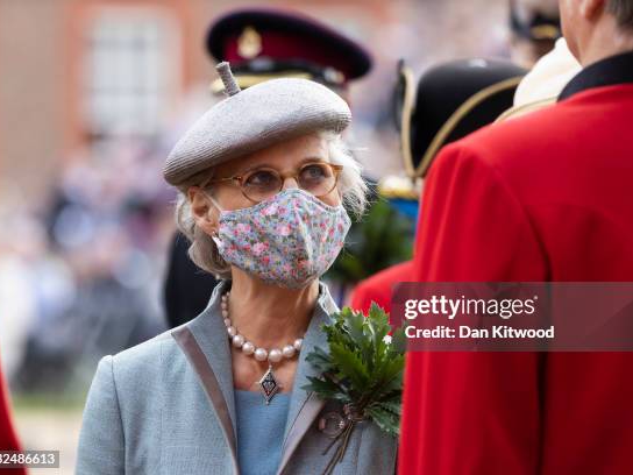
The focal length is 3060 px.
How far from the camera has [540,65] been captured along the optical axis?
7143mm

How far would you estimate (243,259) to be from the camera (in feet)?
20.5

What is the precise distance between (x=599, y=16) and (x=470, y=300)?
20.7 inches

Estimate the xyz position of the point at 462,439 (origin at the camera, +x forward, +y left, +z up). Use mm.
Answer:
(4417, -211, -291)

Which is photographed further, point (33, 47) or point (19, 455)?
point (33, 47)

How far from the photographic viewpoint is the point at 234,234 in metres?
6.22

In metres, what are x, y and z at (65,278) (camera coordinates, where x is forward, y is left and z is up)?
(31.82, 2.60, -0.43)

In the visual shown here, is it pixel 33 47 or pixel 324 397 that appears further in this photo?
pixel 33 47

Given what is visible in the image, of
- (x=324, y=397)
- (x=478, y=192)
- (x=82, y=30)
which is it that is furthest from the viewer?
(x=82, y=30)

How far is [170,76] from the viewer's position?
46789 millimetres

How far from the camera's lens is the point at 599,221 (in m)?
4.52

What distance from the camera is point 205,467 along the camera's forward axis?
5942 mm

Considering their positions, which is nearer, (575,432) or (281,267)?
(575,432)

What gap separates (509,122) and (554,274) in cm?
32

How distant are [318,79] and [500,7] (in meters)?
29.6

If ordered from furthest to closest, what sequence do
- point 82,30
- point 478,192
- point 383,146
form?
point 82,30
point 383,146
point 478,192

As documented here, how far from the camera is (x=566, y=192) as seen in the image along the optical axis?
14.8 ft

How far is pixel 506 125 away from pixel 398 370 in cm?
139

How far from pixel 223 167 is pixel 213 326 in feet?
1.10

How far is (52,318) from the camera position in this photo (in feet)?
101

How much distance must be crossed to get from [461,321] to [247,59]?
7333 mm

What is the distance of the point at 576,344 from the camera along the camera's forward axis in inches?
180

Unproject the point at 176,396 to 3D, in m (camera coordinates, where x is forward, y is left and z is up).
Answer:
(6.15, 0.28, -0.32)
